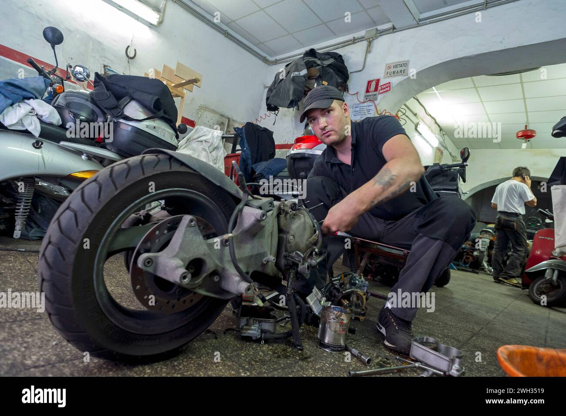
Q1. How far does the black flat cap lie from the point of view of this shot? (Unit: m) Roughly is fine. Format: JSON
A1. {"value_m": 1.50}

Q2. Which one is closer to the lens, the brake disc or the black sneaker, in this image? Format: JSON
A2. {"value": "brake disc"}

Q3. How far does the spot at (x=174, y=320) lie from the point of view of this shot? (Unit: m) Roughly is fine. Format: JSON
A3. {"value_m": 0.93}

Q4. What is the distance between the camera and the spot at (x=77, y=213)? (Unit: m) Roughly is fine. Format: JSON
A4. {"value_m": 0.79}

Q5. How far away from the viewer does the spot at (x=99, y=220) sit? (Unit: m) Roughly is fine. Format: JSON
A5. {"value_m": 0.80}

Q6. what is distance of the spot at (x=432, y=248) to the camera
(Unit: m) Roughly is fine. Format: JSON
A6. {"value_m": 1.28}

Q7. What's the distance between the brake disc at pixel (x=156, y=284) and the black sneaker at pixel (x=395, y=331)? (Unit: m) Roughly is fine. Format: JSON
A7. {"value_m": 0.87}

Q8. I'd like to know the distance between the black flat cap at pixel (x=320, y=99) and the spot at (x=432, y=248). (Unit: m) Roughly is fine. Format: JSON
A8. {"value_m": 0.77}

